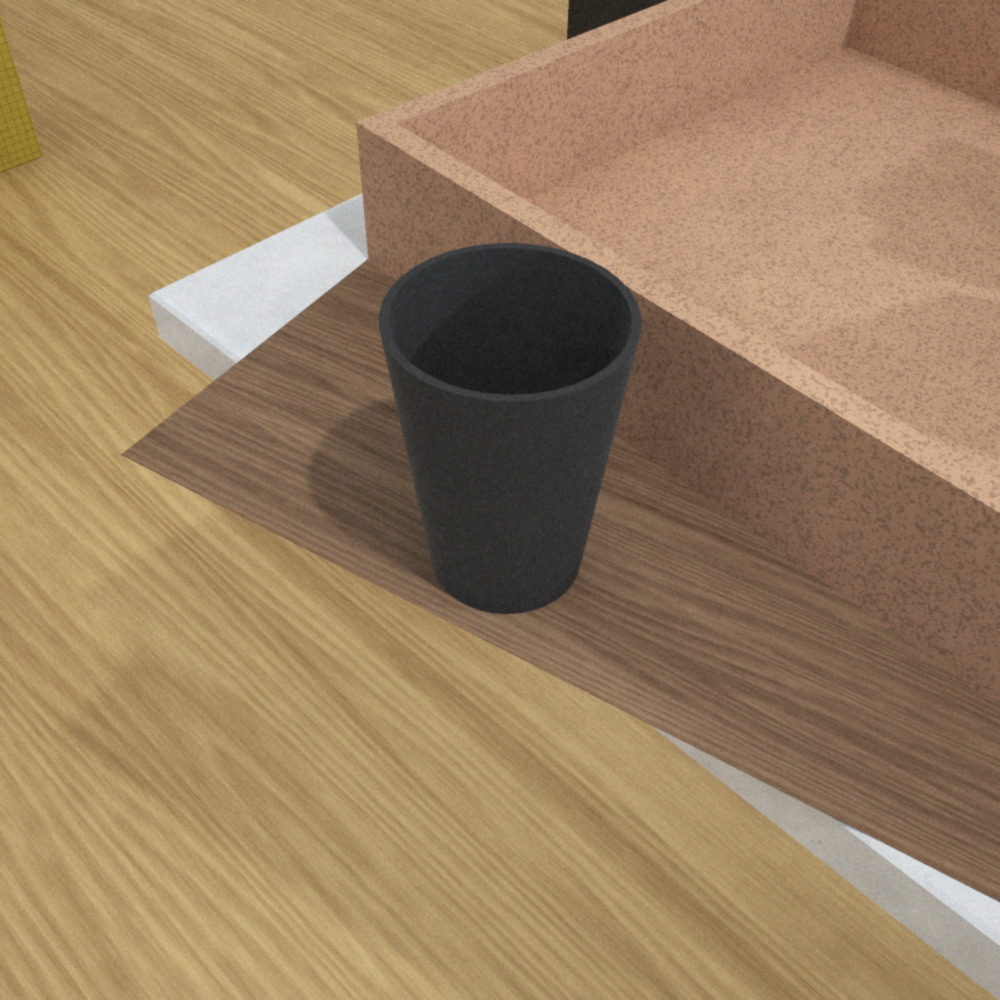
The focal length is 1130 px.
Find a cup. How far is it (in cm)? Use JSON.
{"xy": [504, 450], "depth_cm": 34.5}
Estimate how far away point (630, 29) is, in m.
0.597
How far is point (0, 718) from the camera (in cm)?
115.8
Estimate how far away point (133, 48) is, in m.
2.254
